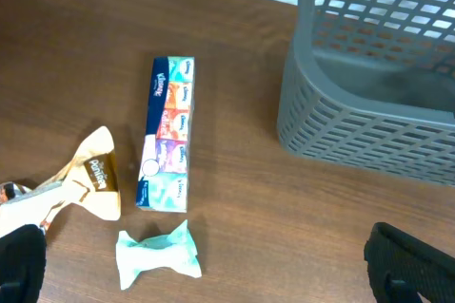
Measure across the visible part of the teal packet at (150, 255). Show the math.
Physical size ~ 11.4 cm
Edges: (116, 261), (195, 248)
Apparent size = sqrt((195 - 116)**2 + (261 - 248)**2) = 80 px
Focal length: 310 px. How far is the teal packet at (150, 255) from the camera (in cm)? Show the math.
Distance from the camera = focal length * physical size / apparent size = 310 * 11.4 / 80 = 44.2 cm
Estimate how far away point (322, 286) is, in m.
0.48
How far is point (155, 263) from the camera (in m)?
0.43
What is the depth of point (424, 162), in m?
0.42
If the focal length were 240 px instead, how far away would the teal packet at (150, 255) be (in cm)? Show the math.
Distance from the camera = focal length * physical size / apparent size = 240 * 11.4 / 80 = 34.2 cm
